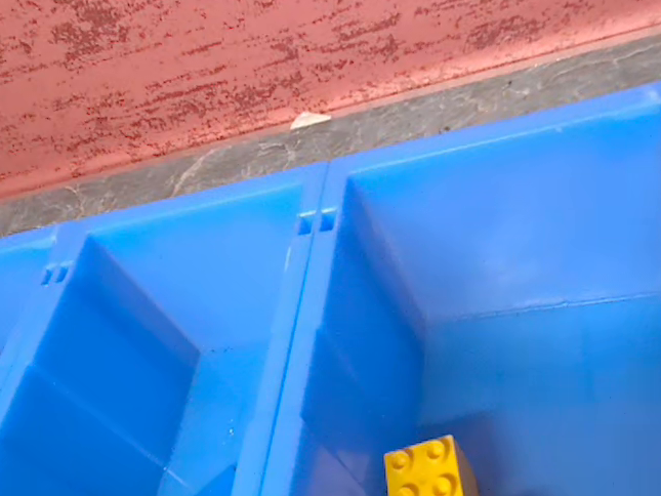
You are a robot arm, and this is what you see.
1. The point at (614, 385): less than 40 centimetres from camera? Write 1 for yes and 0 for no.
1
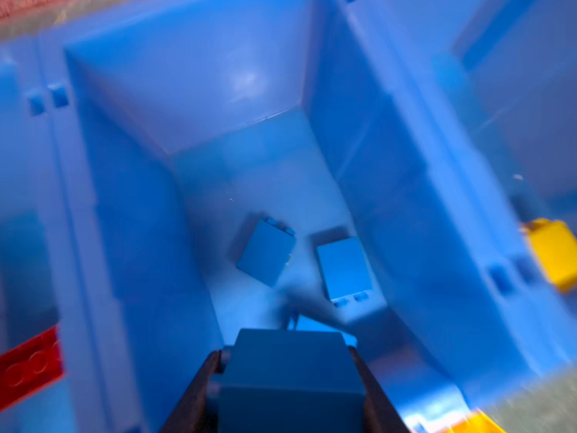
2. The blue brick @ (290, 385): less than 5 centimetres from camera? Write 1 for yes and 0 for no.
0
